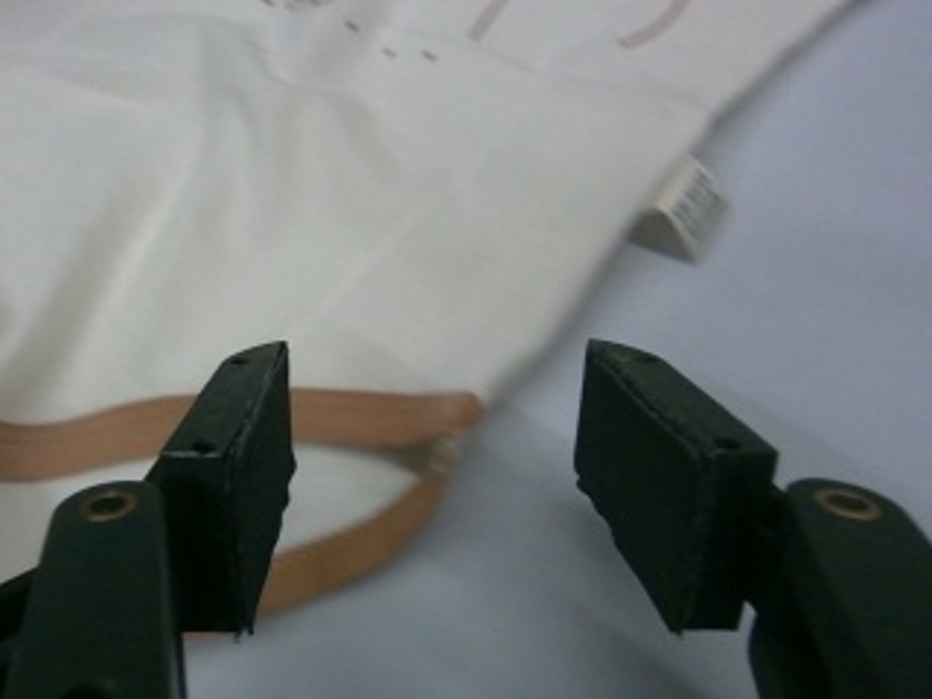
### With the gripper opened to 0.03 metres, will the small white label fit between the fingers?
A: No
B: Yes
B: Yes

